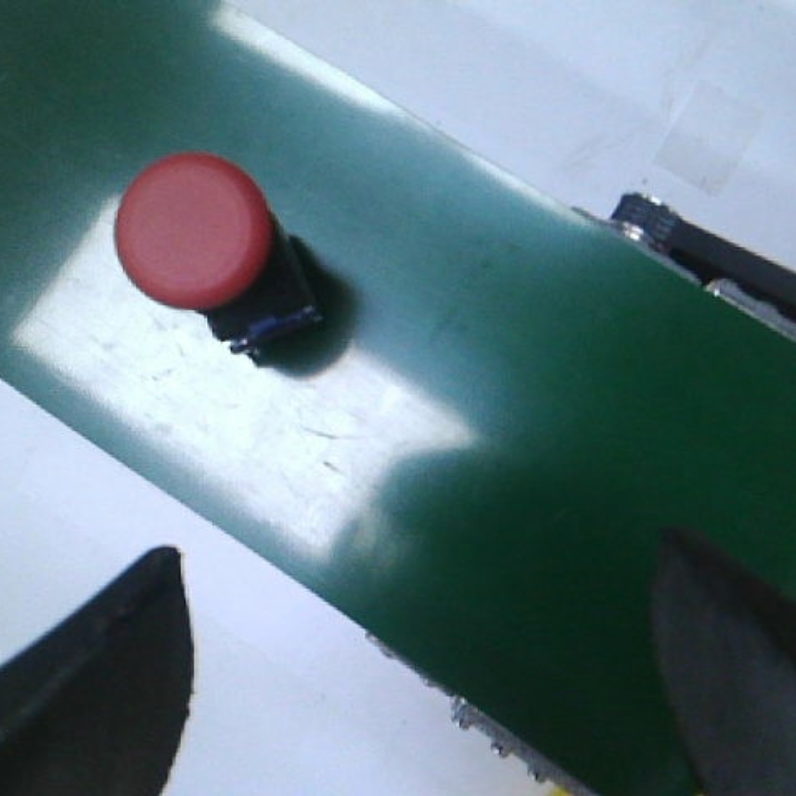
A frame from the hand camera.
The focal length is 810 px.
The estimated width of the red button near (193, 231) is 3.3 cm.
